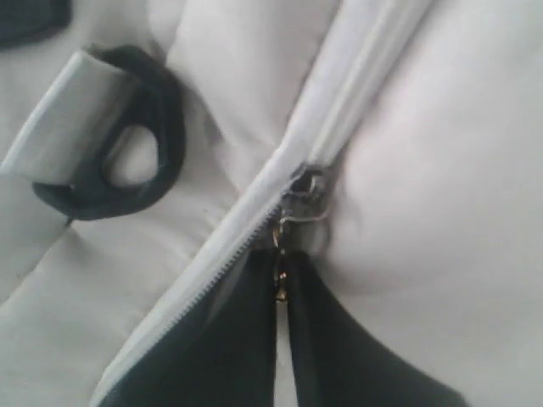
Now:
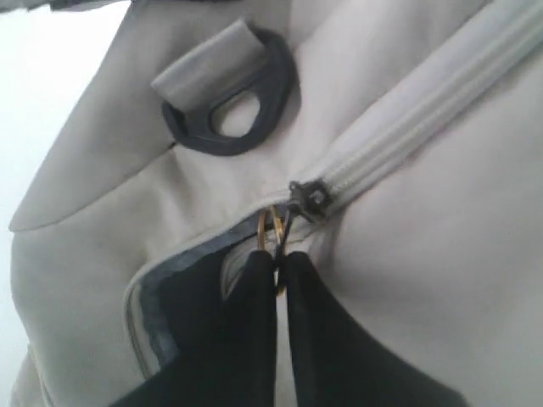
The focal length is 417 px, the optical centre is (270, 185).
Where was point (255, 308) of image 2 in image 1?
on the gripper
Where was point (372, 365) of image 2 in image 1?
on the gripper
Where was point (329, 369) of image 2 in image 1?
on the gripper
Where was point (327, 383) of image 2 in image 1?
on the gripper
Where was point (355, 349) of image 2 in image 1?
on the gripper
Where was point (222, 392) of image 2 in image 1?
on the gripper
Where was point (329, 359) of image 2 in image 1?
on the gripper
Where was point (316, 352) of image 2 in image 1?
on the gripper
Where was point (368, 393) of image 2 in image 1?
on the gripper
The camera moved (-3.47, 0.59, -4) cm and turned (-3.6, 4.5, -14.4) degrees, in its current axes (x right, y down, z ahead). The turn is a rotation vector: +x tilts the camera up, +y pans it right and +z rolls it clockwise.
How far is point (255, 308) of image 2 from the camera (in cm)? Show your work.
In image 1: it moves with the camera, so can't triangulate
Estimated depth: about 9.0 cm
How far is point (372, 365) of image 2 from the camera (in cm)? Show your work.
In image 1: it moves with the camera, so can't triangulate
Estimated depth: about 7.0 cm
